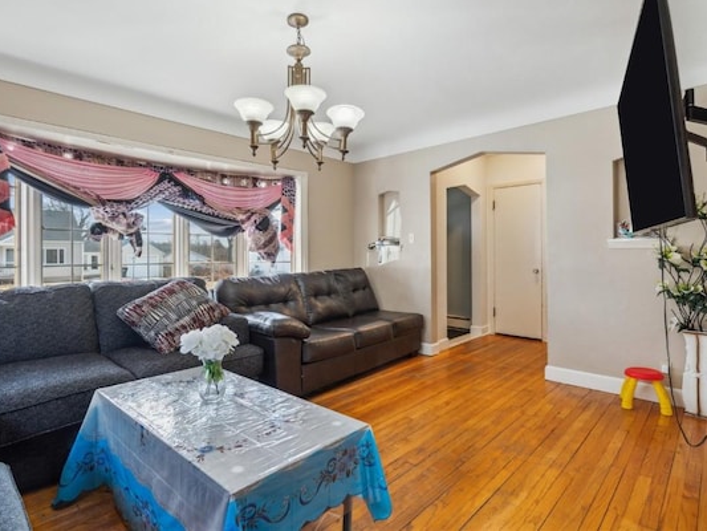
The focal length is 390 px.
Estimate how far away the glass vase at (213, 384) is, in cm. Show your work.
Endpoints: (211, 360), (211, 402)
Real size ≈ 19.3 cm
Size in the image = 402 - 360 = 42 px
Depth = focal length * real size / size in the image = 390 * 19.3 / 42 = 179.2 cm
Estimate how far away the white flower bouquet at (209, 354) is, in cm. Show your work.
Endpoints: (181, 335), (222, 379)
Real size ≈ 26.9 cm
Size in the image = sqrt((222 - 181)^2 + (379 - 335)^2) = 60 px
Depth = focal length * real size / size in the image = 390 * 26.9 / 60 = 174.8 cm
